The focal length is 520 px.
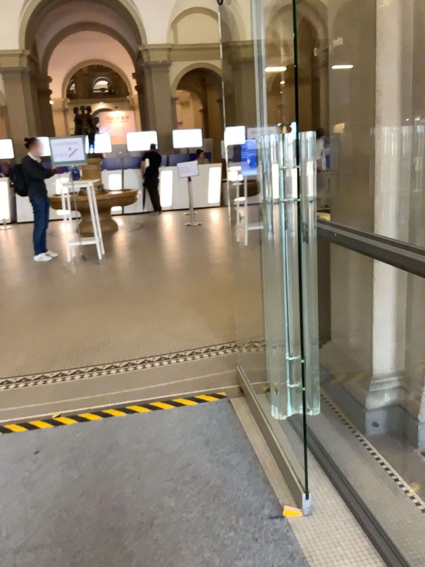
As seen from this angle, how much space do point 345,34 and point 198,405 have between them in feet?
7.25

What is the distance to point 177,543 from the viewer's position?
204cm

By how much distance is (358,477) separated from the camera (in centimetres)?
237

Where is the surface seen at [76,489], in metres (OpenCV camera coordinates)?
(-0.63, 0.96, 2.41)

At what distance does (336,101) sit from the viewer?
9.19 ft

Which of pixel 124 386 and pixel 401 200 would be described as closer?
pixel 401 200

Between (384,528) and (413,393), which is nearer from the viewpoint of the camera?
(384,528)

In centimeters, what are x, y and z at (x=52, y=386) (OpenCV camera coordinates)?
(-109, 70, 353)

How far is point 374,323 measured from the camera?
105 inches

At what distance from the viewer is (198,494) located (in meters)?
2.31

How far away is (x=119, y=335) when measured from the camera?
4406 millimetres

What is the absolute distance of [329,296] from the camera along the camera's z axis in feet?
10.6

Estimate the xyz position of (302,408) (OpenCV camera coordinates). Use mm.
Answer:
(390, 539, 2246)

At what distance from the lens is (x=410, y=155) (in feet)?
8.02

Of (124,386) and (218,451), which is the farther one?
(124,386)

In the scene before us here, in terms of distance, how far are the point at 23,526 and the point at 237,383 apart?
1.59 m

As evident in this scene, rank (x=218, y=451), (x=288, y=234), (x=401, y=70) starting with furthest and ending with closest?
(x=218, y=451)
(x=401, y=70)
(x=288, y=234)

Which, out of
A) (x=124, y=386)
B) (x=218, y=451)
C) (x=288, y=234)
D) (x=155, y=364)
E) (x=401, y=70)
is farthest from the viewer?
(x=155, y=364)

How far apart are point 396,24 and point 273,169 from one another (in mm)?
1027

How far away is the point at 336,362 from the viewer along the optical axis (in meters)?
3.12

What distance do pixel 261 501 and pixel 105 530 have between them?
0.66 m

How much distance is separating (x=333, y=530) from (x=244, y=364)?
5.65ft

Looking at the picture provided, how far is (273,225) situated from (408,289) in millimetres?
1030
